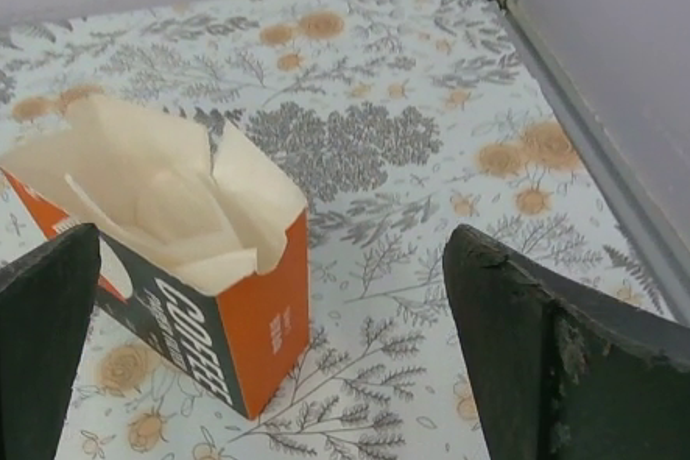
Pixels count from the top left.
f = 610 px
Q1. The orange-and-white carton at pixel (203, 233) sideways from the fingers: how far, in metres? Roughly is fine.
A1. Left by 0.03 metres

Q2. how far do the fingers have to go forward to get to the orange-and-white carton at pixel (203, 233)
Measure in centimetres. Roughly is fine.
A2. 8 centimetres

